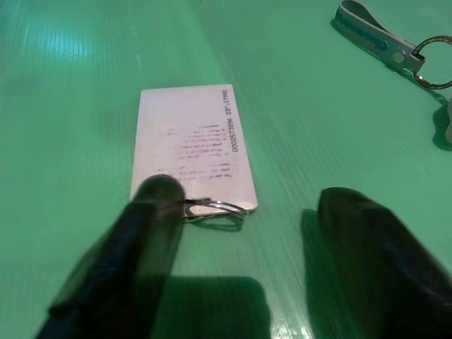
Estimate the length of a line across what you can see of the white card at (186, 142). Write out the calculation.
True span ~ 4.9 cm
Opposite edges: (136, 137), (245, 148)
Span in pixels = sqrt((245 - 136)**2 + (148 - 137)**2) = 110 px
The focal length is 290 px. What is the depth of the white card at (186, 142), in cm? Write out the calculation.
Depth = focal length * true span / span in pixels = 290 * 4.9 / 110 = 12.9 cm
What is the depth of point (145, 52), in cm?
17.6
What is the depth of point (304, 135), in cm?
13.9
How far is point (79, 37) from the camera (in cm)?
18.4
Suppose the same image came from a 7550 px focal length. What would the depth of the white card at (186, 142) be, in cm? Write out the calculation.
Depth = focal length * true span / span in pixels = 7550 * 4.9 / 110 = 336.3 cm
